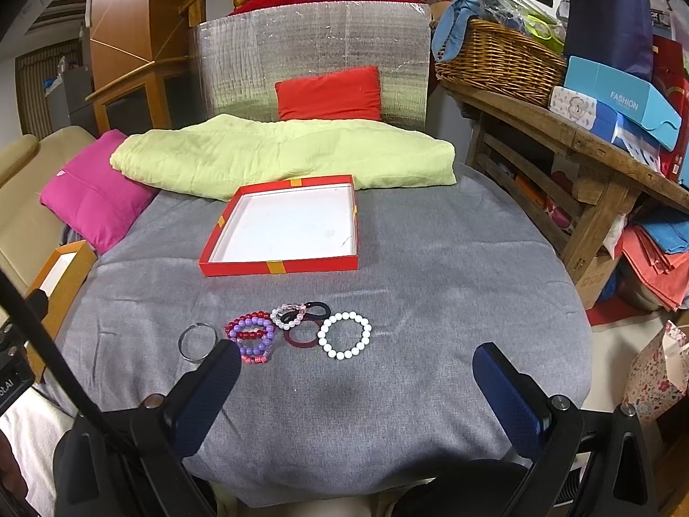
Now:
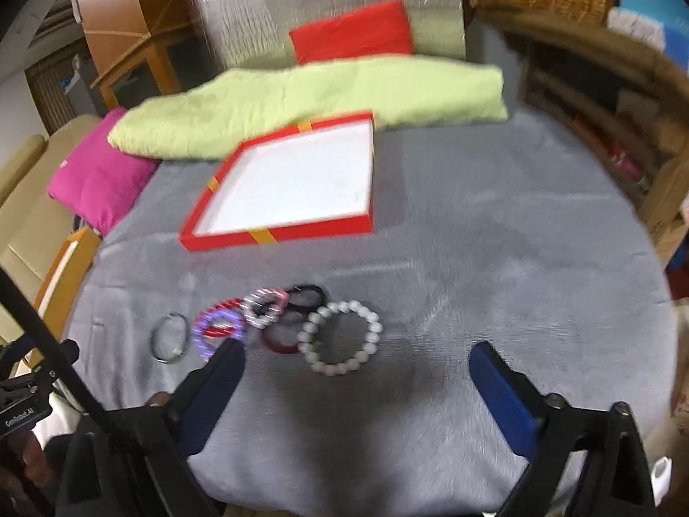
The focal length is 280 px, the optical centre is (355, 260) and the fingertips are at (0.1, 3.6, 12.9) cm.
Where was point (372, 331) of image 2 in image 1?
[365, 330]
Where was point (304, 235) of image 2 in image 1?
[308, 269]
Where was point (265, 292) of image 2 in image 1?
[287, 306]
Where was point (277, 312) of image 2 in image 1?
[300, 319]
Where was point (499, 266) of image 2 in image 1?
[445, 291]
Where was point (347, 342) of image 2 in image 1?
[349, 337]
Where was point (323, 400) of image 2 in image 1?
[335, 376]
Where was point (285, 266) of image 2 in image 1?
[296, 290]
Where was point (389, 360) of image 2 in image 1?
[377, 348]
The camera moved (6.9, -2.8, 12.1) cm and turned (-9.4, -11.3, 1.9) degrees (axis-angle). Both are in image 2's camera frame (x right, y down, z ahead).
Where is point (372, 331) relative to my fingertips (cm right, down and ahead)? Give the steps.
Match in image 1: (365, 330)
Lens distortion: small
With the camera's turn undone = (365, 330) rotated by (9.4, 11.3, -1.9) degrees = (422, 283)
Shift in x = 422 - 372 = 50 px
Pixels from centre = 422 - 355 = 67 px
Depth = (focal length * move right - pixels from centre * move ahead) / shift = (280 * 6.9 - 67 * 12.1) / 50 = (1932 - 810.7) / 50 = 1121.3 / 50 = 22.4 cm
Right of the camera = (x - centre x) * depth / focal length = (372 - 355) * 22.4 / 280 = 1.4 cm
Down from the camera = (y - centre y) * depth / focal length = (331 - 260) * 22.4 / 280 = 5.7 cm
From the fingertips = (right, down, depth) - fingertips = (1.4, 5.7, 22.4) - (0.1, 3.6, 12.9) = (1.3, 2.1, 9.5) cm
Is that point where the fingertips would close? no
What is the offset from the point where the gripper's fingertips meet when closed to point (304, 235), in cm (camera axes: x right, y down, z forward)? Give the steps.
Match in image 1: (308, 269)
Lens distortion: small
With the camera's turn undone = (308, 269) rotated by (9.4, 11.3, -1.9) degrees = (363, 224)
Shift in x = 363 - 304 = 59 px
Pixels from centre = 363 - 355 = 8 px
Depth = (focal length * move right - pixels from centre * move ahead) / shift = (280 * 6.9 - 8 * 12.1) / 59 = (1932 - 96.8) / 59 = 1835.2 / 59 = 31.1 cm
Right of the camera = (x - centre x) * depth / focal length = (304 - 355) * 31.1 / 280 = -5.7 cm
Down from the camera = (y - centre y) * depth / focal length = (235 - 260) * 31.1 / 280 = -2.8 cm
From the fingertips = (right, down, depth) - fingertips = (-5.7, -2.8, 31.1) - (0.1, 3.6, 12.9) = (-5.8, -6.4, 18.2) cm
Is that point where the fingertips would close? no
